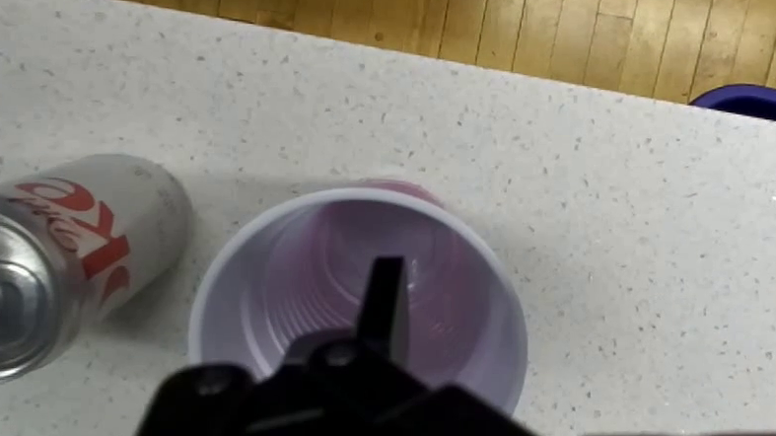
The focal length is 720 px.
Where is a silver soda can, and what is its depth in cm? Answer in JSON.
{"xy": [19, 260], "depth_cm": 20.9}
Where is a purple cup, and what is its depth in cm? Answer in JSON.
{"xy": [286, 275], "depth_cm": 26.6}
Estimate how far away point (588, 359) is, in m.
0.329
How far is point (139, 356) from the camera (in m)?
0.328
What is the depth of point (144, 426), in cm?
10.0
